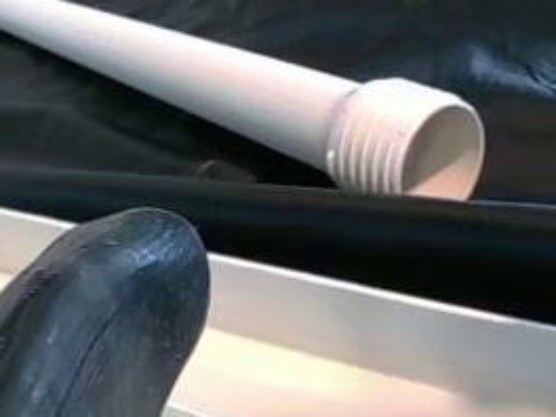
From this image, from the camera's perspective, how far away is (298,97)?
0.28 m

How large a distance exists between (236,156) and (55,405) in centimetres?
24.9

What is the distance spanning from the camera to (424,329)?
188 millimetres

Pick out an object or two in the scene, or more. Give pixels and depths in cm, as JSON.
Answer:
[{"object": "loose leg", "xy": [213, 81], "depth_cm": 31.2}]

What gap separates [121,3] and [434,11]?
6.36 inches

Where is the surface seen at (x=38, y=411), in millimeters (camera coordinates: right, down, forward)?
(-18, 15, 65)

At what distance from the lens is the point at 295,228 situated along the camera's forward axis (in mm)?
242

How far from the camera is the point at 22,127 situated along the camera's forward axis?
34.6cm

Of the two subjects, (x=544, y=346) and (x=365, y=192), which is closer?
(x=544, y=346)

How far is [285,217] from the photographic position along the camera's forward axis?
0.808 feet

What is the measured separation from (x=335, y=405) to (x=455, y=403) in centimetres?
2.7

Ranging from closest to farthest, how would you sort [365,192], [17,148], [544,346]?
[544,346], [365,192], [17,148]

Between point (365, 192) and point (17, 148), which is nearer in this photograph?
point (365, 192)

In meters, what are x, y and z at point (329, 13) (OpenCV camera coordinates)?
(0.023, -0.088, 0.382)

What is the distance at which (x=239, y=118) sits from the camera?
0.30 meters

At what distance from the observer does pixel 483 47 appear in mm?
337

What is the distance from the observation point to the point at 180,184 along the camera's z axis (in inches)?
10.56

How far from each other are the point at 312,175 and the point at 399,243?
0.251ft
